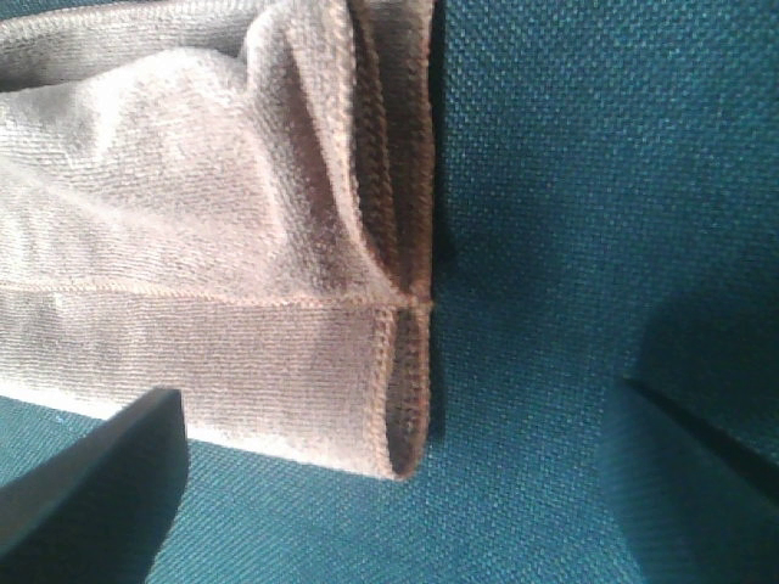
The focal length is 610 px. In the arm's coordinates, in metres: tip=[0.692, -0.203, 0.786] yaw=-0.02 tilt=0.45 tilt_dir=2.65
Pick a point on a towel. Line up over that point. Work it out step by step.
Towel: pixel (217, 163)
Where the gripper would land: (421, 396)
Offset right in the picture ~ -0.042 m
Offset up in the picture ~ 0.051 m
Picture right, in the arm's axes = (cos(yaw), sin(yaw)) = (cos(-0.02), sin(-0.02)) = (1.000, -0.020)
Picture up, in the arm's axes = (-sin(yaw), cos(yaw)) = (0.020, 1.000)
Move = offset right * picture right + offset up * picture up = -0.042 * (1.000, -0.020) + 0.051 * (0.020, 1.000) = (-0.041, 0.052) m
Goal = tip + move = (0.692, -0.203) + (-0.041, 0.052) = (0.651, -0.151) m
Length of the move = sqrt((-0.041)**2 + 0.052**2) = 0.066 m
Lined up before the move (within 0.02 m)? 0.066 >= 0.02, so no
